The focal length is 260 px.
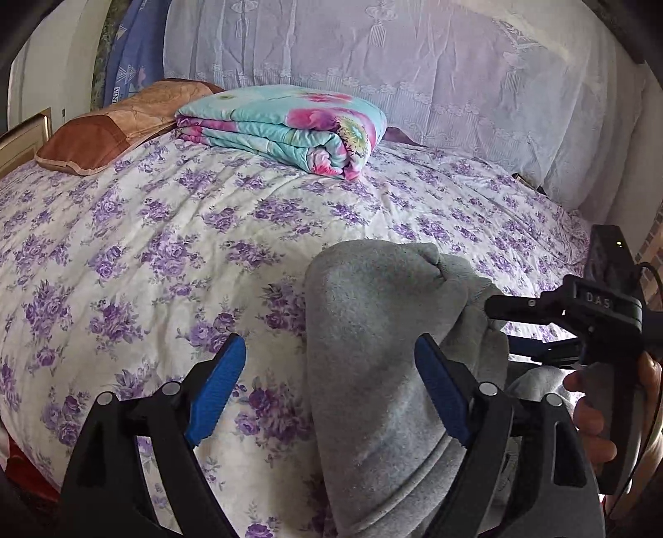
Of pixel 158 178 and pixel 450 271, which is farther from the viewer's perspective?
pixel 158 178

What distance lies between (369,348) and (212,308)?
136 mm

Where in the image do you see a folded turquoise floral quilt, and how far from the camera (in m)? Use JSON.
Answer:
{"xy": [286, 124], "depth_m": 0.419}

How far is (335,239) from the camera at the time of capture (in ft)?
1.022

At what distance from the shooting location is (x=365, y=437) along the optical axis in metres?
0.110

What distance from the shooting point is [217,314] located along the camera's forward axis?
0.200 meters

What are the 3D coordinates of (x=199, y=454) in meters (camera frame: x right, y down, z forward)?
(-0.082, 0.116, 0.115)

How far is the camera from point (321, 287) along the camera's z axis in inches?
7.27

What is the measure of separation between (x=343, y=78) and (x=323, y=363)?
826 mm

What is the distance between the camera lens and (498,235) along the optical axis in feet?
1.706

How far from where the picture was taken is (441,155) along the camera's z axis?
0.677m

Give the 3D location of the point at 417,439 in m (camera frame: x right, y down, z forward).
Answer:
(0.046, 0.088, 0.107)

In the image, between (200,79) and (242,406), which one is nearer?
(242,406)

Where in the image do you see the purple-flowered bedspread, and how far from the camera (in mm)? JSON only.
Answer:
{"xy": [166, 248], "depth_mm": 233}

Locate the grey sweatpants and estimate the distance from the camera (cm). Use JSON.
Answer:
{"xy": [373, 352], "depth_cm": 14.8}

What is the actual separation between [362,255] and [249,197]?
8.63 inches

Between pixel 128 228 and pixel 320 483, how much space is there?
32.4cm

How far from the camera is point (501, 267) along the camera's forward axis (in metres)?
0.412

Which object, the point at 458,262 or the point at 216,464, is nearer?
the point at 216,464

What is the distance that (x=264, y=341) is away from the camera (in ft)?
0.623

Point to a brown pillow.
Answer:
(112, 128)
